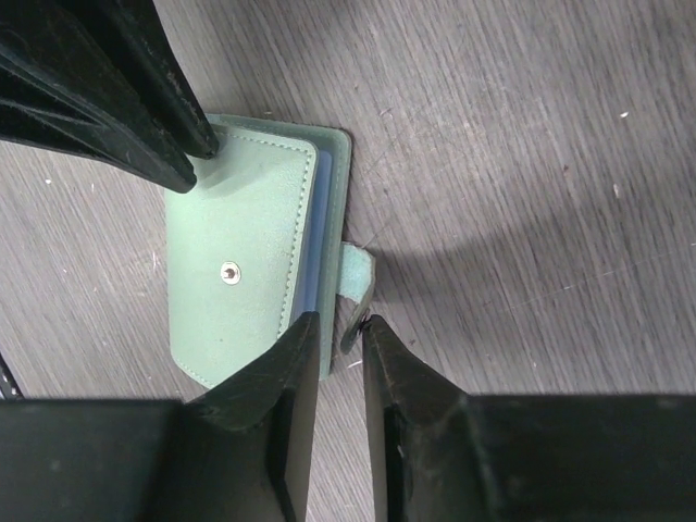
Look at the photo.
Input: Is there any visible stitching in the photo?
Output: Yes, there is.
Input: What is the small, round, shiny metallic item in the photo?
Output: A snap fastener.
Input: Which of the point at (113, 134) or the card holder near (241, 262) is the shorter distance from the camera?
Output: The point at (113, 134).
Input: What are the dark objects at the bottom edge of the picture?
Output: Gripper jaws.
